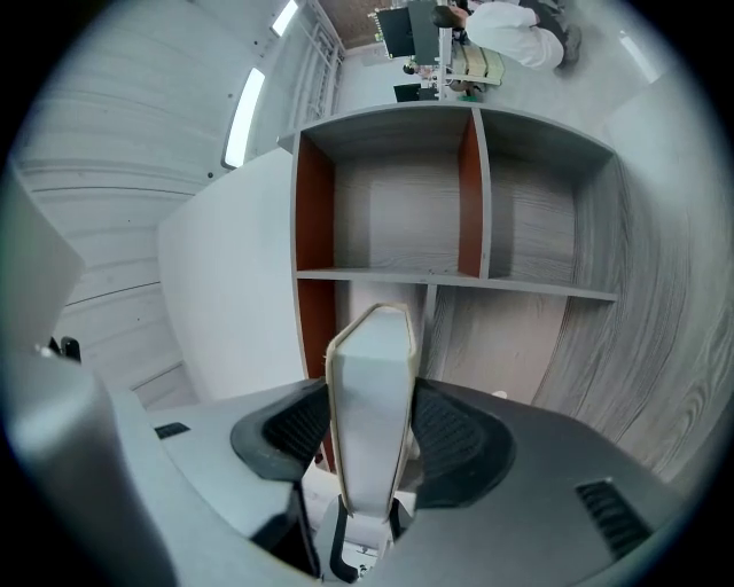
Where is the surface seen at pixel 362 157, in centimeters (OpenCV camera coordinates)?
(-1.3, -29.2, 30.9)

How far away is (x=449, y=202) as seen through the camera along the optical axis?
11.48 inches

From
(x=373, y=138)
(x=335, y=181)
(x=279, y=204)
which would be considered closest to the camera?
(x=373, y=138)

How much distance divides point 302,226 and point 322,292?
139 millimetres

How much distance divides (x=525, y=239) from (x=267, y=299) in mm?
665

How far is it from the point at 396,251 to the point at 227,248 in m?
0.572

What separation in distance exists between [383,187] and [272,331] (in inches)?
20.06

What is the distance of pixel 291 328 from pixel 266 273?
177 millimetres

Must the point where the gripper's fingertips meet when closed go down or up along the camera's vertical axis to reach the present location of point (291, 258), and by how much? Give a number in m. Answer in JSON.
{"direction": "up", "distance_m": 0.114}

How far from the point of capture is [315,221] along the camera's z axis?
0.302 meters

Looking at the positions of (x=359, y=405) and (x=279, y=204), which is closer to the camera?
(x=359, y=405)

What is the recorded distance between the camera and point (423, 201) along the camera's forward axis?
0.998 ft

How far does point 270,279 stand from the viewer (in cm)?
46.1

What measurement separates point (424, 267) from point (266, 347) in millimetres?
553

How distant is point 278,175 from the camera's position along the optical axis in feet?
1.268

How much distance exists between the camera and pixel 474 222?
21.4 centimetres

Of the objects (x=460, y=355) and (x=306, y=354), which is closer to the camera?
(x=306, y=354)

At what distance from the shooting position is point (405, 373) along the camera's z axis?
86 millimetres

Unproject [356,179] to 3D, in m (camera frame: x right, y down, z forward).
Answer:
(-0.028, -0.248, 0.328)

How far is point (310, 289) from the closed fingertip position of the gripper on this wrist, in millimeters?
235

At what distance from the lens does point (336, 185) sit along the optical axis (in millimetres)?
342

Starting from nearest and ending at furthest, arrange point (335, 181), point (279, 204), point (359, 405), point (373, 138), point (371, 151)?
1. point (359, 405)
2. point (373, 138)
3. point (371, 151)
4. point (335, 181)
5. point (279, 204)

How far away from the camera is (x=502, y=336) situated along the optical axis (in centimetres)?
31.7

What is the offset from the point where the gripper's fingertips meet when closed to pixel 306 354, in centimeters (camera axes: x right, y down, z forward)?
(-11.2, 6.0, 20.5)

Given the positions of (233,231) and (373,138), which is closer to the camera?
(373,138)

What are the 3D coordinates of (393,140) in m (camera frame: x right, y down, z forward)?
(0.044, -0.279, 0.248)

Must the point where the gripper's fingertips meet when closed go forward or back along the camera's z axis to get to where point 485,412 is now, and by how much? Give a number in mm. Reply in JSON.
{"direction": "back", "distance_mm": 54}
